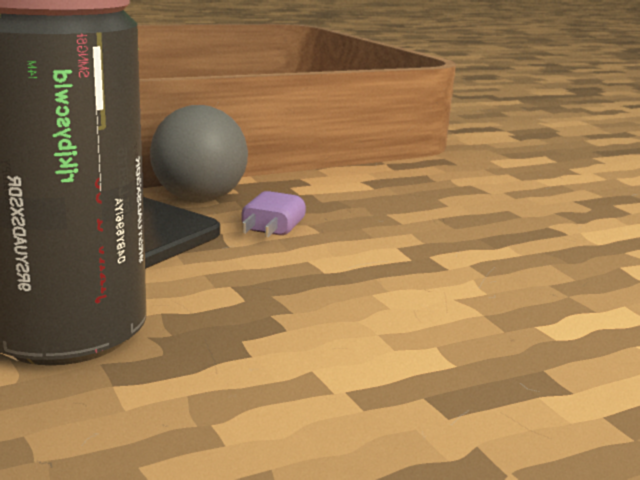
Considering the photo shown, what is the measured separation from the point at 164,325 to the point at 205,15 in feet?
3.922

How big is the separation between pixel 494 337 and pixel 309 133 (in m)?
0.244

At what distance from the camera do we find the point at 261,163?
51.3 centimetres

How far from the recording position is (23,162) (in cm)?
24.8

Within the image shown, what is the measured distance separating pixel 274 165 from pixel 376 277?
0.563ft

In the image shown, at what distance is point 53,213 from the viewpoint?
0.256 metres

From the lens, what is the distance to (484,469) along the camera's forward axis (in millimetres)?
241

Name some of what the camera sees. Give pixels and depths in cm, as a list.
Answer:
- ball (199, 153): 42.4 cm

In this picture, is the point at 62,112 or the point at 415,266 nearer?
the point at 62,112

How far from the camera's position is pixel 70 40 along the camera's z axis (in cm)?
23.9

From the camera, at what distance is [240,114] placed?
19.38 inches

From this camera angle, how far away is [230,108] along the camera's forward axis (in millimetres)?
487

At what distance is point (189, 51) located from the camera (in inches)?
28.69

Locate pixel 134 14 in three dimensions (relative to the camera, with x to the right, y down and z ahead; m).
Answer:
(-0.329, -0.400, 1.365)

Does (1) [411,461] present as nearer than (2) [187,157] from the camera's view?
Yes

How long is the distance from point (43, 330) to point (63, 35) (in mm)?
102

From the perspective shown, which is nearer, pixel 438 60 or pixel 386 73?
pixel 386 73

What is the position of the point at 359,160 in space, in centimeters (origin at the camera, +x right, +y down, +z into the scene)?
(2.8, -5.7, 55.2)
